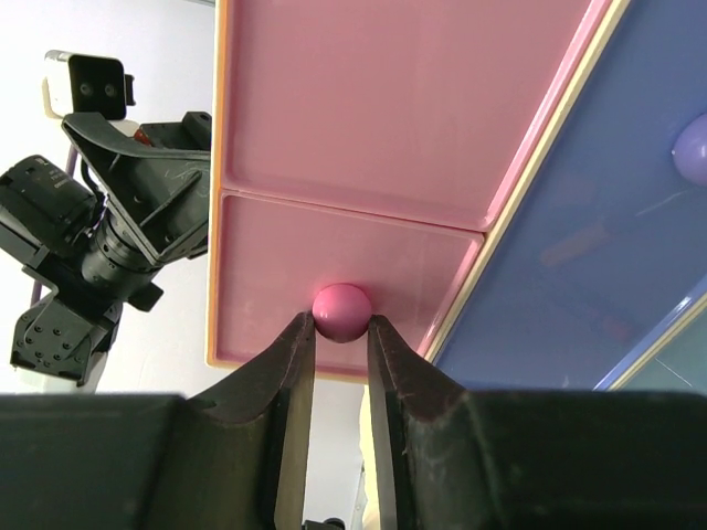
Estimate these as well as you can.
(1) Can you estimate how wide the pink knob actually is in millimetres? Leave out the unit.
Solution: 19
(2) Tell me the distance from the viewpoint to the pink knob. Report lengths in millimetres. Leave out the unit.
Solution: 134
